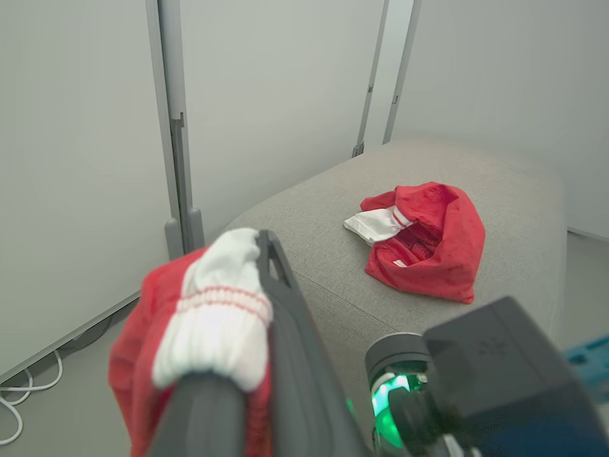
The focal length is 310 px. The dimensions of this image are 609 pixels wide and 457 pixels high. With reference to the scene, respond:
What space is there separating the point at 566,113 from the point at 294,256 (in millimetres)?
1208

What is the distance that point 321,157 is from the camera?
4.450 ft

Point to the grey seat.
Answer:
(314, 235)

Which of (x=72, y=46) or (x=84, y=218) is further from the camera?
(x=84, y=218)

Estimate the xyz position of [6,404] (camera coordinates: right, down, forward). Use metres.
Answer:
(-0.607, 0.366, 0.545)

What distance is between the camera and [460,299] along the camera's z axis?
43.6 centimetres

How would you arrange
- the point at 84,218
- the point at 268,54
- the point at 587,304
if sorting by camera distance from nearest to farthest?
the point at 84,218 < the point at 268,54 < the point at 587,304

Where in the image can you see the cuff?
(219, 318)

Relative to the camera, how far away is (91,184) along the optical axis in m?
0.56

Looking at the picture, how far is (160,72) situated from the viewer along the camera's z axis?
1.988 ft

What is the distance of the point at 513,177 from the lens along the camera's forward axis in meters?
0.89

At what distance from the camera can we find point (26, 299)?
0.53 meters

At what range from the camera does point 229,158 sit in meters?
0.87

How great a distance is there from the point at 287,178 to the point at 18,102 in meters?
0.86

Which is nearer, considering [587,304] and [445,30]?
[587,304]

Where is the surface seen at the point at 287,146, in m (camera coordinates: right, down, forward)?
(-0.059, -0.296, 1.103)

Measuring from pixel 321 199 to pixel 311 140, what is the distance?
63.5cm

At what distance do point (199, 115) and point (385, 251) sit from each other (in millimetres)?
550

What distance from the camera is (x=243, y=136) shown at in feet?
2.90
